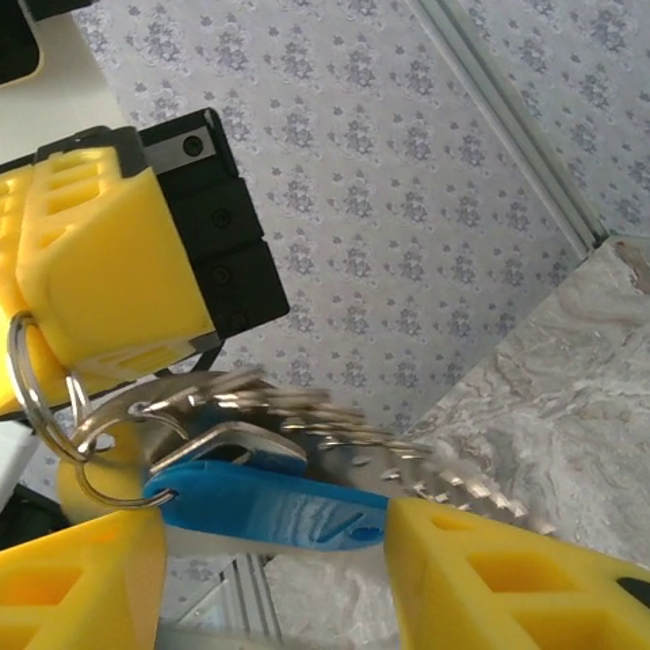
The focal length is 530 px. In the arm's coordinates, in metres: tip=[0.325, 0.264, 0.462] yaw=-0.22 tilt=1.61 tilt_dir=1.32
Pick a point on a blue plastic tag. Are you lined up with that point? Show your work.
Blue plastic tag: pixel (228, 500)
Going straight down, the gripper lands at: (273, 525)
Offset right in the picture ≈ -0.004 m
Offset up in the picture ≈ 0.002 m
Picture right, in the arm's axes = (cos(yaw), sin(yaw)) = (cos(-0.22), sin(-0.22)) = (0.976, -0.218)
Picture up, in the arm's axes = (-sin(yaw), cos(yaw)) = (0.218, 0.976)
Move = offset right · picture right + offset up · picture up = -0.004 · (0.976, -0.218) + 0.002 · (0.218, 0.976) = (-0.003, 0.003) m
New position = tip + move = (0.325, 0.264) + (-0.003, 0.003) = (0.322, 0.267) m
Distance to move = √((-0.003)² + 0.003²) = 0.004 m
Lined up (within 0.02 m)? 0.004 < 0.02, so yes
